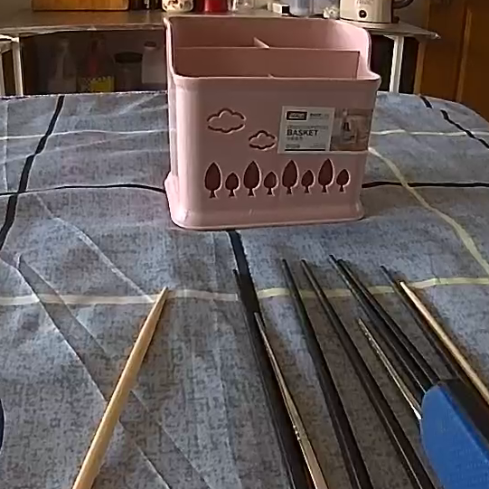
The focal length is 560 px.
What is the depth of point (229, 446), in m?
0.223
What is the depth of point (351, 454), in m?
0.217
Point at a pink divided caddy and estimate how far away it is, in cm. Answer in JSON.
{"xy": [273, 103], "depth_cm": 36.5}
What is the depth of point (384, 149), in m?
0.546
